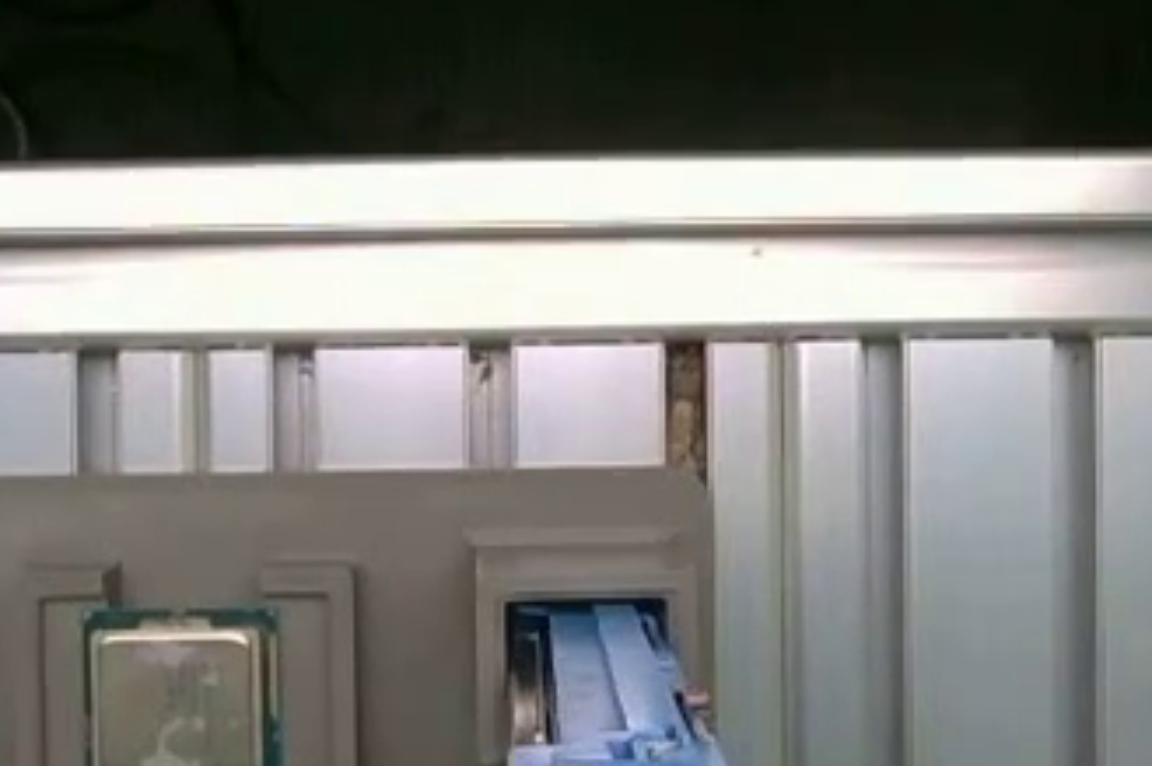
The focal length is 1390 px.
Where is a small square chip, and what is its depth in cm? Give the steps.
Pixel: (183, 725)
Edges: (89, 706), (274, 706)
Size in the image = 274 - 89 = 185 px
Real size ≈ 3.5 cm
Depth = focal length · real size / size in the image = 1390 · 3.5 / 185 = 26.3 cm
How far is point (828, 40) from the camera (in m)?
1.108
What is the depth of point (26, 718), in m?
0.262
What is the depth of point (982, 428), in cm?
28.2
